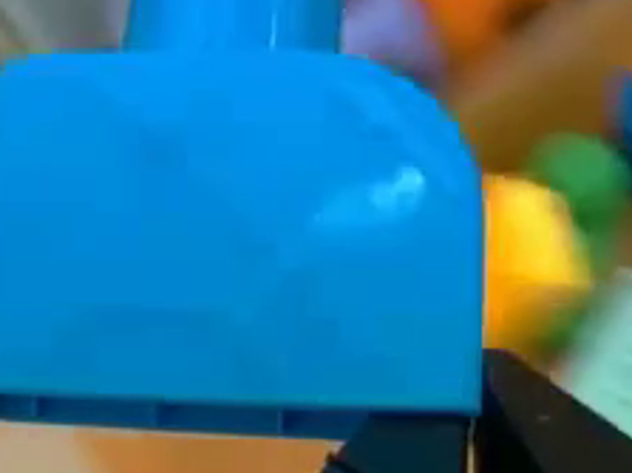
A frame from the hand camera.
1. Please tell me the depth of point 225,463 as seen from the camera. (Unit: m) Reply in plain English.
0.293 metres or so.
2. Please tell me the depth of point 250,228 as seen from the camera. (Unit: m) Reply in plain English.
Its depth is about 0.090 metres.
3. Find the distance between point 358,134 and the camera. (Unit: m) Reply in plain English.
0.092 metres from the camera.
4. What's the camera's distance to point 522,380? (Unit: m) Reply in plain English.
Depth: 0.092 metres.
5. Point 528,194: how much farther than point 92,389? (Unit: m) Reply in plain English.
0.166 metres, approximately.
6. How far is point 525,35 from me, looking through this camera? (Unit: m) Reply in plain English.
Roughly 0.282 metres.
